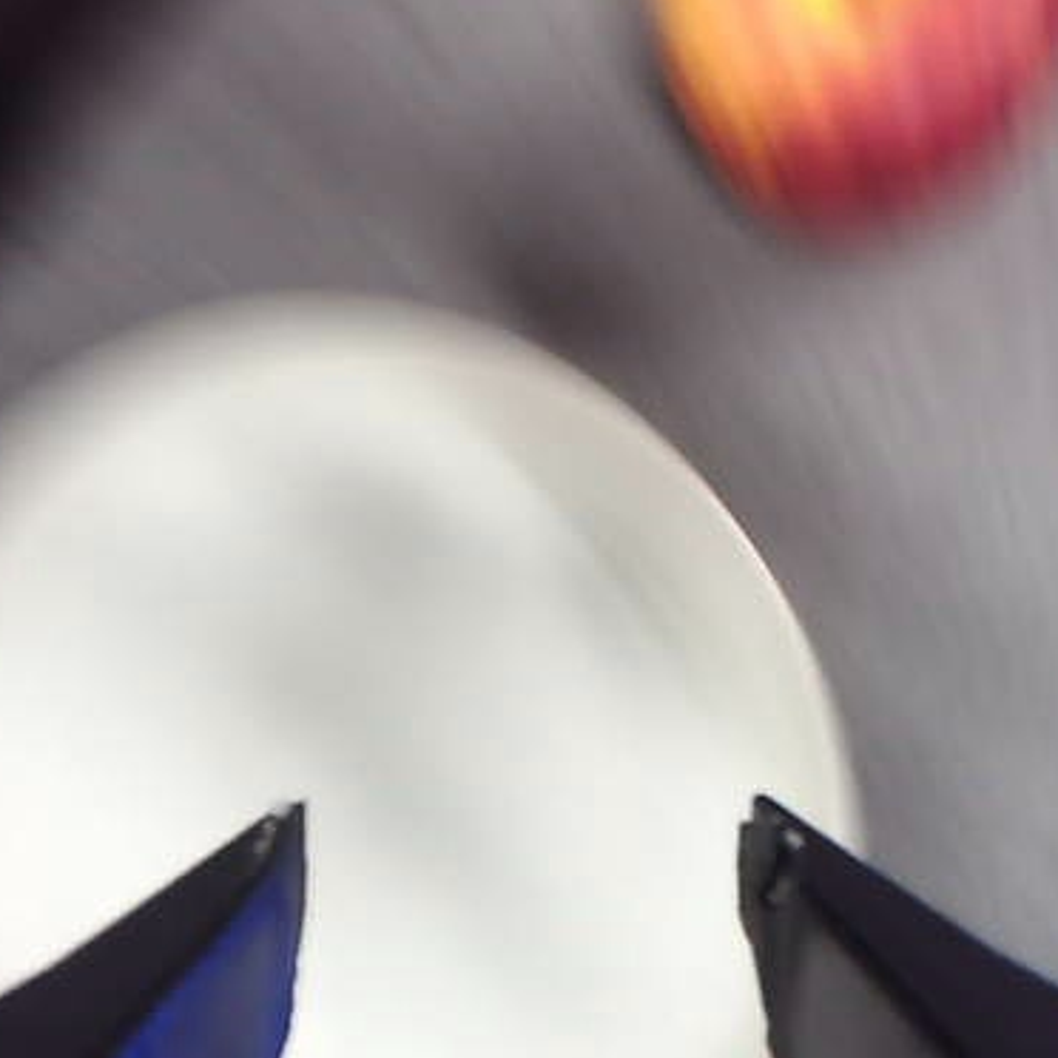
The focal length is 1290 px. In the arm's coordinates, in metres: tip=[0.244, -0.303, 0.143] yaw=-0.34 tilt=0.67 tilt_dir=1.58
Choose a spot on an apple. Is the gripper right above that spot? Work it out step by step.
Apple: at (860, 29)
Going straight down, the gripper lands at: (700, 883)
Offset right in the picture ≈ 0.042 m
Offset up in the picture ≈ 0.129 m
Picture right, in the arm's axes = (cos(yaw), sin(yaw)) = (cos(-0.34), sin(-0.34)) = (0.943, -0.333)
Picture up, in the arm's axes = (-sin(yaw), cos(yaw)) = (0.333, 0.943)
Move = offset right × picture right + offset up × picture up = 0.042 × (0.943, -0.333) + 0.129 × (0.333, 0.943) = (0.083, 0.108) m
New position = tip + move = (0.244, -0.303) + (0.083, 0.108) = (0.327, -0.195) m
Length of the move = √(0.083² + 0.108²) = 0.136 m
Lined up (within 0.02 m)? 0.136 ≥ 0.02, so no
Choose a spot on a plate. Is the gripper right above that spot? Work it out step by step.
Plate: at (337, 752)
Going straight down, the gripper lands at: (700, 883)
Offset right in the picture ≈ -0.076 m
Offset up in the picture ≈ 0.029 m
Picture right, in the arm's axes = (cos(yaw), sin(yaw)) = (cos(-0.34), sin(-0.34)) = (0.943, -0.333)
Picture up, in the arm's axes = (-sin(yaw), cos(yaw)) = (0.333, 0.943)
Move = offset right × picture right + offset up × picture up = -0.076 × (0.943, -0.333) + 0.029 × (0.333, 0.943) = (-0.062, 0.053) m
New position = tip + move = (0.244, -0.303) + (-0.062, 0.053) = (0.182, -0.250) m
Length of the move = √((-0.062)² + 0.053²) = 0.082 m
Lined up (within 0.02 m)? 0.082 ≥ 0.02, so no
